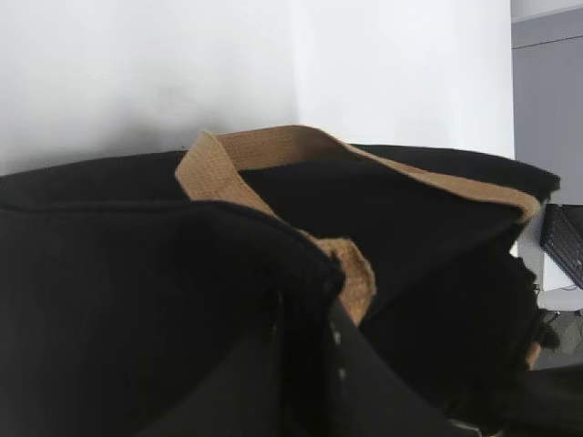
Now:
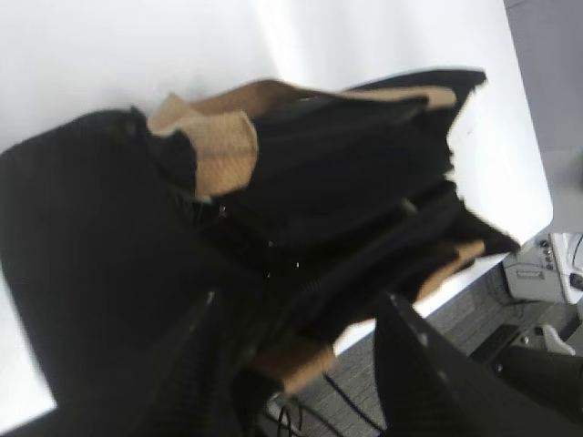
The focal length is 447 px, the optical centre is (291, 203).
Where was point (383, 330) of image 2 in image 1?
on the gripper
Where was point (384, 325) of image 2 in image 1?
on the gripper
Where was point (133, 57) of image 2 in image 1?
[168, 66]
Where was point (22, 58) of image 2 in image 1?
[39, 49]
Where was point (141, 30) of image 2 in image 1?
[182, 35]
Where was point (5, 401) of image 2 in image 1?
out of view
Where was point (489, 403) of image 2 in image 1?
on the gripper
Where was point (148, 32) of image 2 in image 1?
[190, 38]
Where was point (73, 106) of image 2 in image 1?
[91, 115]
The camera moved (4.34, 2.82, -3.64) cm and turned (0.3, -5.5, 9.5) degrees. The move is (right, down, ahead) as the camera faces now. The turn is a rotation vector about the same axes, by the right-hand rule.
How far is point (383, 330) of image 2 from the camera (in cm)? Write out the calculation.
Same point in image 1: it moves with the camera, so can't triangulate
Estimated depth ≈ 10.8 cm
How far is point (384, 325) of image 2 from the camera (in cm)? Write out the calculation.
Same point in image 1: it moves with the camera, so can't triangulate
Estimated depth ≈ 10.8 cm
